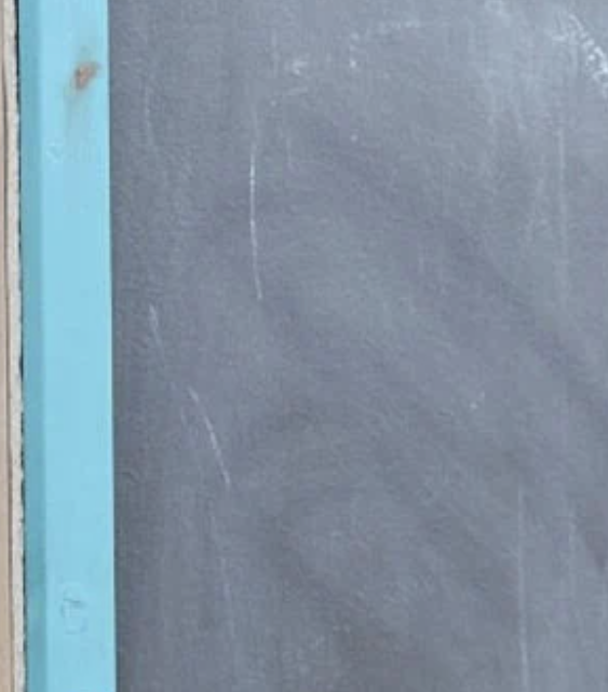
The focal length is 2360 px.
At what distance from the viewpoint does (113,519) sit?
6.93ft

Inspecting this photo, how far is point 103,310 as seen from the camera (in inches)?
82.1

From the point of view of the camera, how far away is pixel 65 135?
2.05m

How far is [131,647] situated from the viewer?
2151mm

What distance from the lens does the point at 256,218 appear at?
2279 millimetres

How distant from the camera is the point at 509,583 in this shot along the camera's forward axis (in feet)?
8.27

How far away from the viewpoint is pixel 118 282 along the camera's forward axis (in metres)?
2.15

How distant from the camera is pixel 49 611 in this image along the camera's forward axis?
79.8 inches
